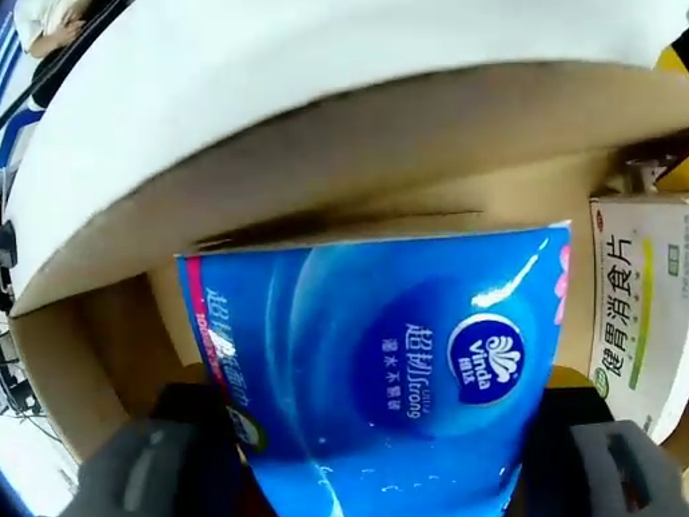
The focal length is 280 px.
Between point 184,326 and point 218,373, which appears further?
point 184,326

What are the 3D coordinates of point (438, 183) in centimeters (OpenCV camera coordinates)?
(3.7, -2.9, 10.4)

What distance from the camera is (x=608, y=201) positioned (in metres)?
0.078

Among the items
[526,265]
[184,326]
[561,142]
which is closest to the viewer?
[526,265]

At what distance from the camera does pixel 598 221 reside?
0.284 ft

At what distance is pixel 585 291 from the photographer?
0.097 metres

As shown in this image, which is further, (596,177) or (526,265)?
(596,177)

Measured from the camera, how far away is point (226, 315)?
0.064 m

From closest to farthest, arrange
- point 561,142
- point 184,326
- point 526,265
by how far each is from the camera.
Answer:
point 526,265 < point 561,142 < point 184,326

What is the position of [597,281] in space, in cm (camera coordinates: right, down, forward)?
(11.8, 1.3, 9.3)

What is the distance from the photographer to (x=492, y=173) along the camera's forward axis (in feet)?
0.325

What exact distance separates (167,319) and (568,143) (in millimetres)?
224

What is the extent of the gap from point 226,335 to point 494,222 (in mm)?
102

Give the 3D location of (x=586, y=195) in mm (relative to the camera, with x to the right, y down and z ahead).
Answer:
(109, -27, 91)

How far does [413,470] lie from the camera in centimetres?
6.4

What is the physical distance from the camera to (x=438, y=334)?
2.19 inches

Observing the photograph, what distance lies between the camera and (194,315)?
0.223 ft

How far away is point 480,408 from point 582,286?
3.56 inches

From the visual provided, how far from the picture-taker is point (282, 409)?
6.6cm

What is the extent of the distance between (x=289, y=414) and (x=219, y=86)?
0.144 meters

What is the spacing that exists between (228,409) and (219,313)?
0.111 ft

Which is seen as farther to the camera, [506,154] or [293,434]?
[506,154]

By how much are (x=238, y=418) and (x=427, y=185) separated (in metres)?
0.106
